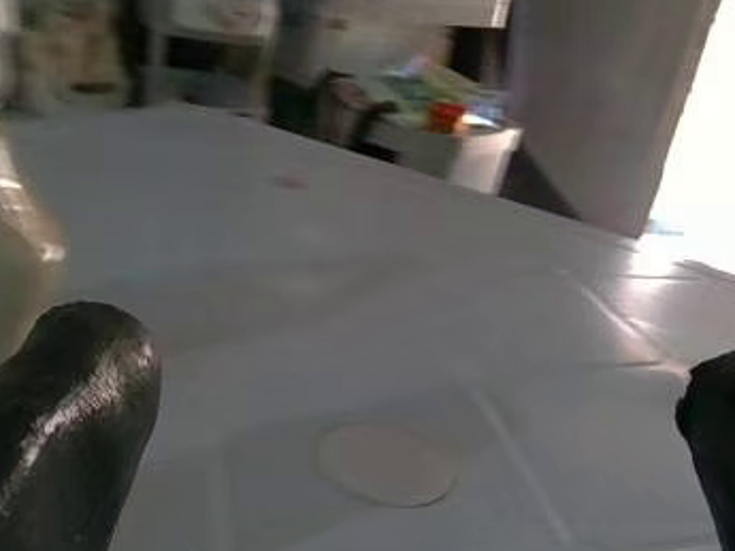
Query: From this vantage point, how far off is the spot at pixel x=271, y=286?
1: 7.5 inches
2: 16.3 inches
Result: 2
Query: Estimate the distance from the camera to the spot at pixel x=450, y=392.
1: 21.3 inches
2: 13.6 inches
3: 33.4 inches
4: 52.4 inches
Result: 2
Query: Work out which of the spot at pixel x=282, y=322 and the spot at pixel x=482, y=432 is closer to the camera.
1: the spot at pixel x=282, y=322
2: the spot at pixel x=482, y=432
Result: 2
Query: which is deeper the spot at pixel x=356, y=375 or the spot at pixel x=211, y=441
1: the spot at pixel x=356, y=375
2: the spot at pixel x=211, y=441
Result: 1
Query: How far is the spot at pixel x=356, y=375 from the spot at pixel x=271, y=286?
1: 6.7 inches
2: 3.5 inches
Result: 2
